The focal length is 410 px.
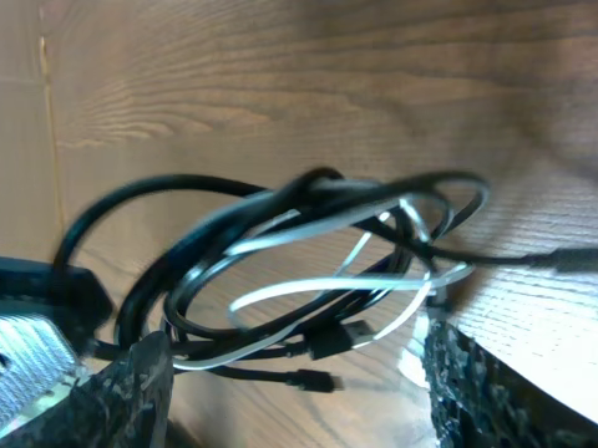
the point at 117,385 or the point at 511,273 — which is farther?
the point at 511,273

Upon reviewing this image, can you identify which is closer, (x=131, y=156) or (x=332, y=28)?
(x=332, y=28)

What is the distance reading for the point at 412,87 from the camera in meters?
0.231

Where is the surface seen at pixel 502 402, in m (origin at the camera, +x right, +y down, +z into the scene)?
(0.033, 0.029, 0.066)

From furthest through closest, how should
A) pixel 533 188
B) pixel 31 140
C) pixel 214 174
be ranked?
pixel 31 140 > pixel 214 174 > pixel 533 188

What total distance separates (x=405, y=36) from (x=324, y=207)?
15.6cm

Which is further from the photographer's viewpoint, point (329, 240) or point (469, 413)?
point (329, 240)

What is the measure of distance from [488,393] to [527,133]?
16.2 cm

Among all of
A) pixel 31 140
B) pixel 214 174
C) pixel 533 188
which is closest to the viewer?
pixel 533 188

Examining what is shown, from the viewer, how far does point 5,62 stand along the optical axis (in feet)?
2.416

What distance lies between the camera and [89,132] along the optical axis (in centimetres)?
64.7

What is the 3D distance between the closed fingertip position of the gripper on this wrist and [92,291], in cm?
5.1

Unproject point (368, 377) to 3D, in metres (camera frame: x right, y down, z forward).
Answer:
(0.048, 0.108, 0.284)

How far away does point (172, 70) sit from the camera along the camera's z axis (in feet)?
1.391

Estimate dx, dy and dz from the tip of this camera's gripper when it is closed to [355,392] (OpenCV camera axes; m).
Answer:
(0.043, 0.088, 0.199)

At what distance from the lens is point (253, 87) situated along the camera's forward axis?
0.332 meters

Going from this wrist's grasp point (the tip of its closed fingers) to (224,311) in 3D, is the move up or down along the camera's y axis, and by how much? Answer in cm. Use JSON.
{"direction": "down", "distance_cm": 5.5}

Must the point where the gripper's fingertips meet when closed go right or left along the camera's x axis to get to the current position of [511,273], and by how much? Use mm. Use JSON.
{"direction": "right", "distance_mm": 110}

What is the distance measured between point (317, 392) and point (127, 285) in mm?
390

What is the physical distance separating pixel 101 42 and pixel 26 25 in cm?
33.4

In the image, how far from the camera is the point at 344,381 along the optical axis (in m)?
0.300

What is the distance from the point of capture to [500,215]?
20.6cm

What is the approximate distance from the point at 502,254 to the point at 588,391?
0.071 metres

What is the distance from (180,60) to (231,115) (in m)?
0.107

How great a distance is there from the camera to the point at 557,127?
0.183 m

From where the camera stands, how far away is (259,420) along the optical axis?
1.278 feet

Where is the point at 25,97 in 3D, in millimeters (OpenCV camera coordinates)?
(-533, -246, 766)
